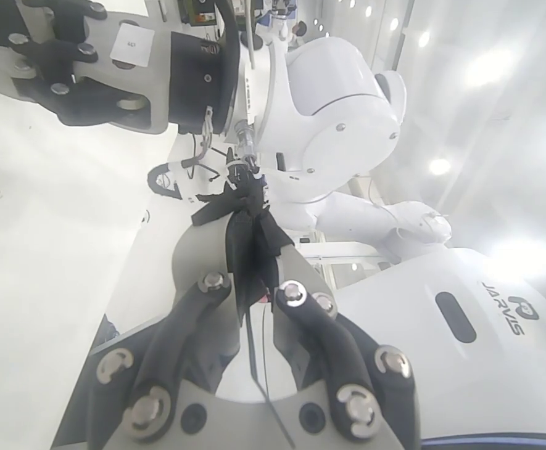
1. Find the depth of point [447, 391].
I'd say 33.9 cm.
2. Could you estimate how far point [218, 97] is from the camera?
Roughly 17.4 cm from the viewpoint.
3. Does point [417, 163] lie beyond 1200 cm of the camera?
No
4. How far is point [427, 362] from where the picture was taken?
It's about 35.9 cm away.
